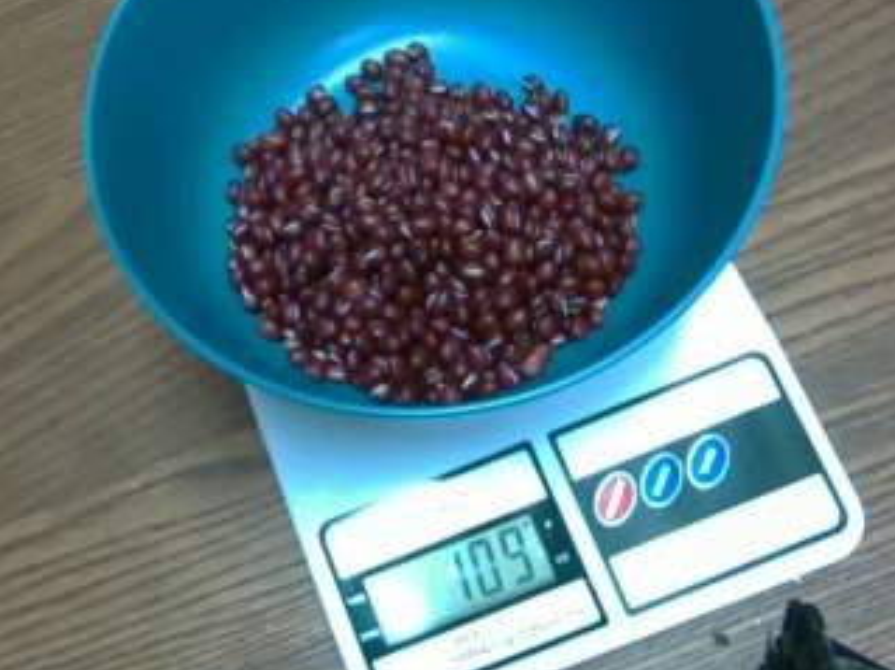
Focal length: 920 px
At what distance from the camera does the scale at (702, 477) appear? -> 0.262 meters
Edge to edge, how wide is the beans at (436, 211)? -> 0.118 meters
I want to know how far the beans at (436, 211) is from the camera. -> 0.257 meters
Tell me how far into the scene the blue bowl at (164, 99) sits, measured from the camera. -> 0.259 meters
